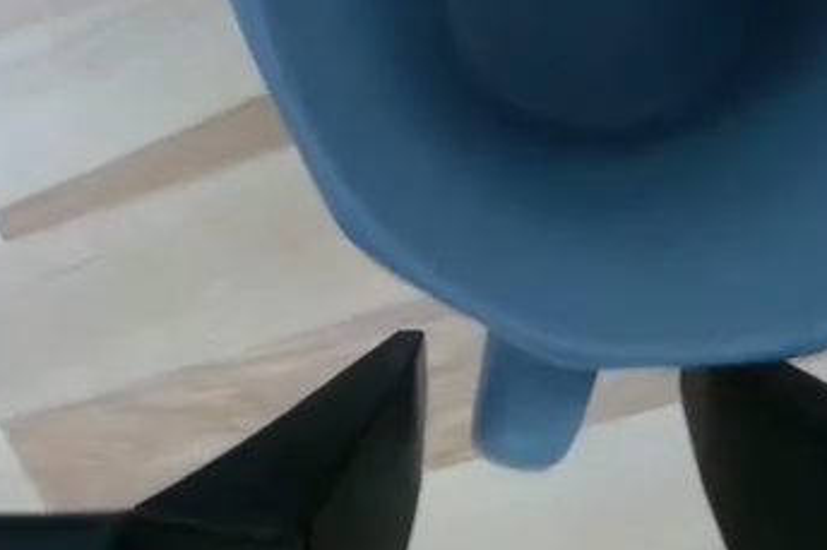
**Question:** In the wrist image, what vertical offset does the blue mug have from the end effector's pointing axis? (Unit: centimeters) Round it. Spell it out.
**Answer:** up by four centimetres

**Question:** If the gripper were to line up with the blue mug, would it shift left or right?
**Answer:** right

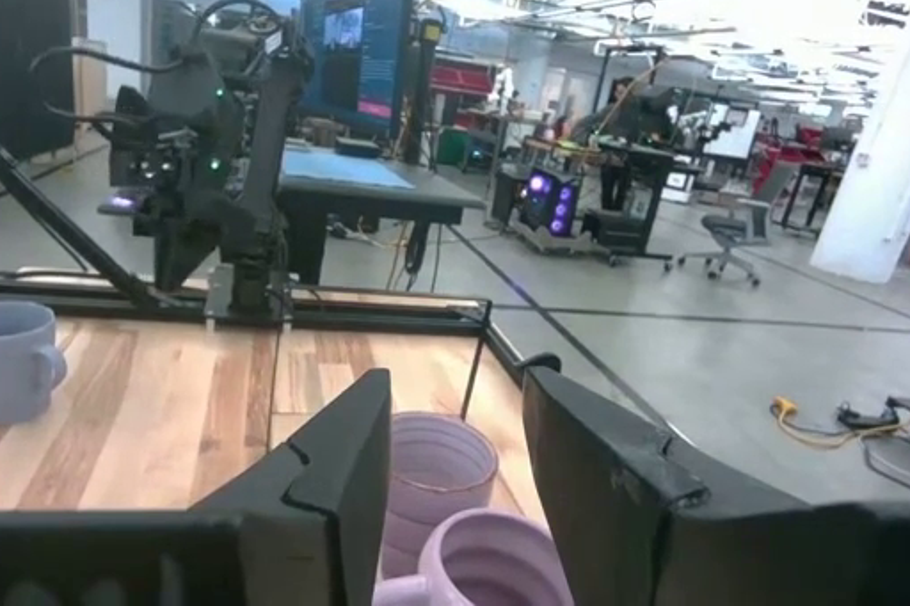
**Question:** In the wrist image, what vertical offset does the light purple mug at (489, 558) have from the end effector's pointing axis? (Unit: centimeters) Round it. Spell it out.
**Answer:** down by twenty centimetres

**Question:** If the gripper were to line up with the light purple mug at (489, 558), would it shift left or right?
**Answer:** right

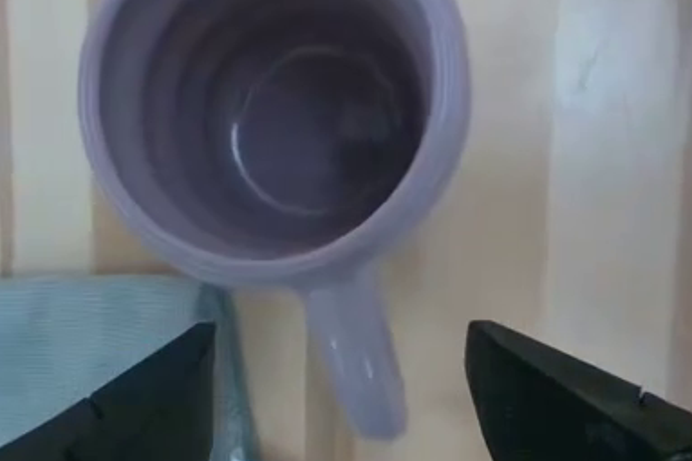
**Question:** In the wrist image, what vertical offset does the light purple mug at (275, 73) have from the end effector's pointing axis? (Unit: centimeters) Round it. Spell it out.
**Answer:** up by four centimetres

**Question:** If the gripper were to line up with the light purple mug, would it shift left or right?
**Answer:** left

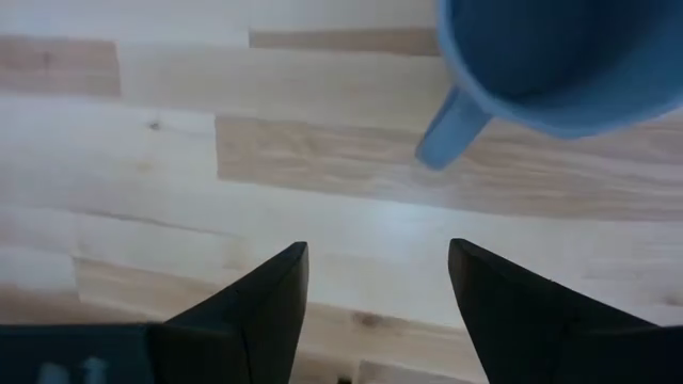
**Question:** In the wrist image, what vertical offset does the blue mug have from the end effector's pointing axis? (Unit: centimeters) Round it. Spell it out.
**Answer:** up by six centimetres

**Question:** If the gripper were to line up with the blue mug, would it shift left or right?
**Answer:** right

